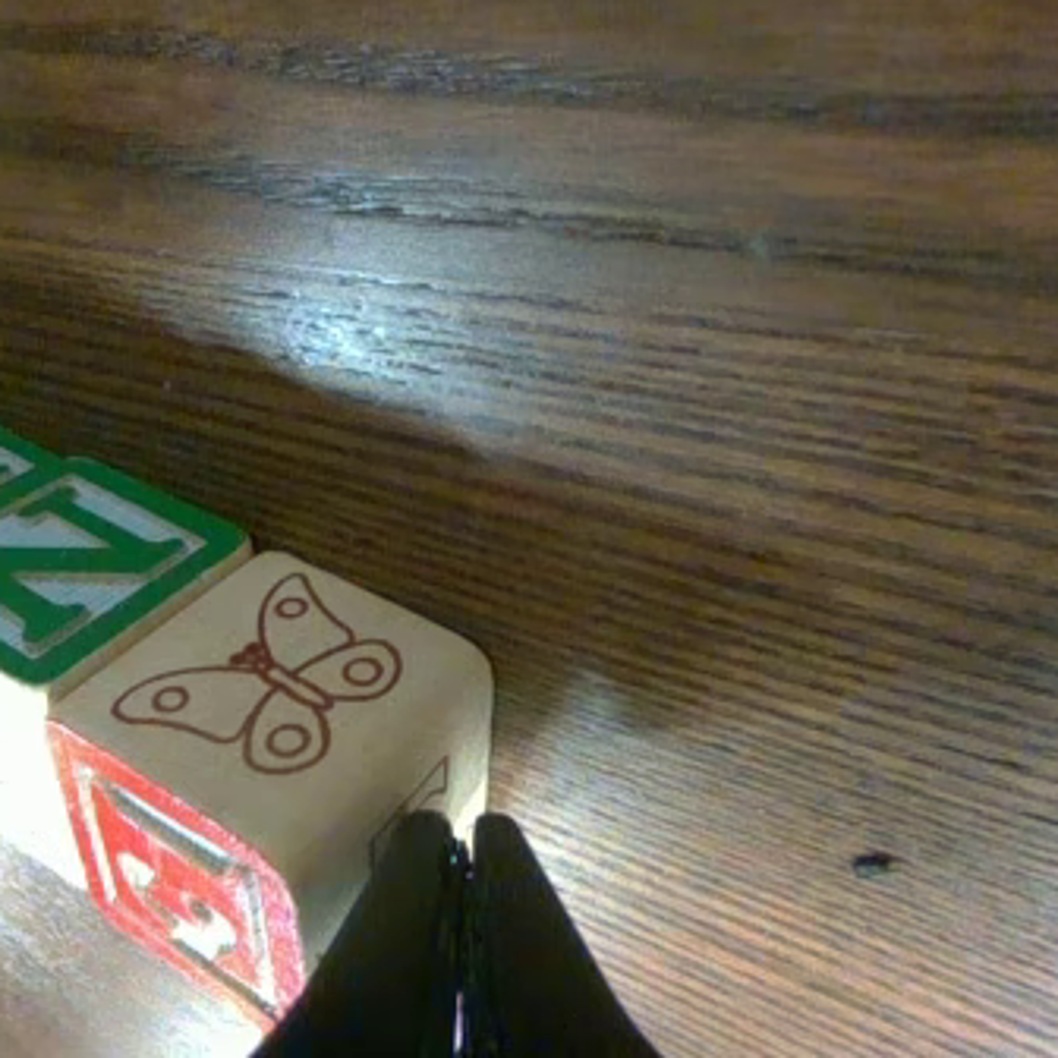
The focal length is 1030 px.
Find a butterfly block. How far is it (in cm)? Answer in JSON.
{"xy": [284, 725], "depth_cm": 9.0}
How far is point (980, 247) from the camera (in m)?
0.060
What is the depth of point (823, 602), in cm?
7.7
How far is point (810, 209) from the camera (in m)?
0.065
